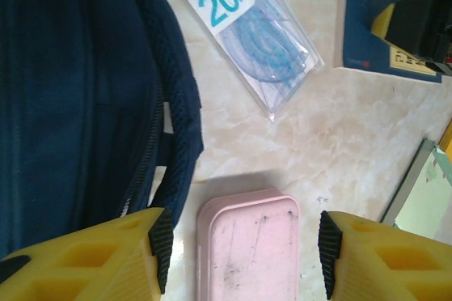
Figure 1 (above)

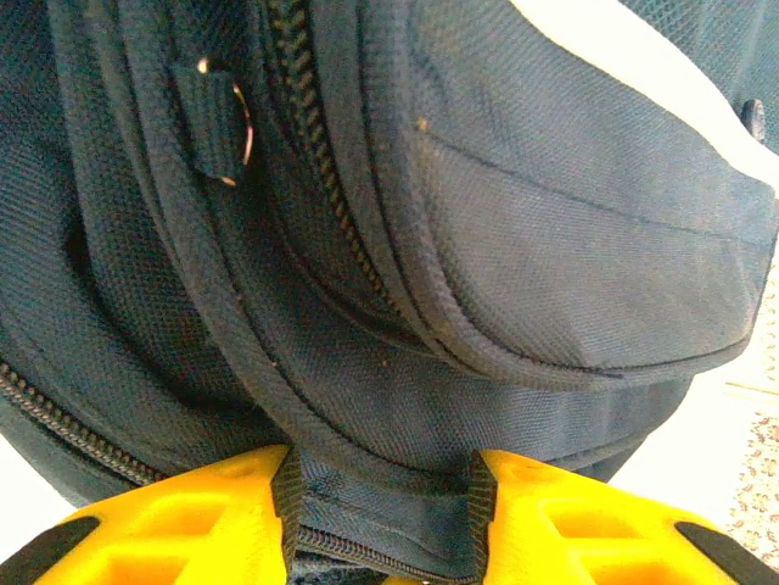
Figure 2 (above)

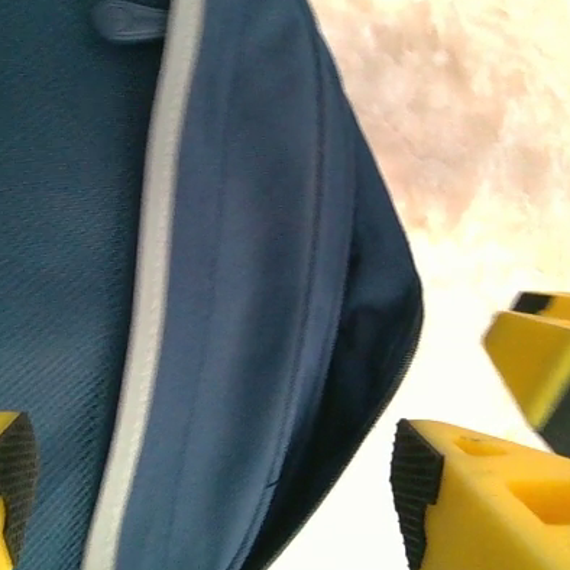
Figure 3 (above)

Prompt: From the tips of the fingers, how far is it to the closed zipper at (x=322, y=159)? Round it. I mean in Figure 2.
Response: 6 cm

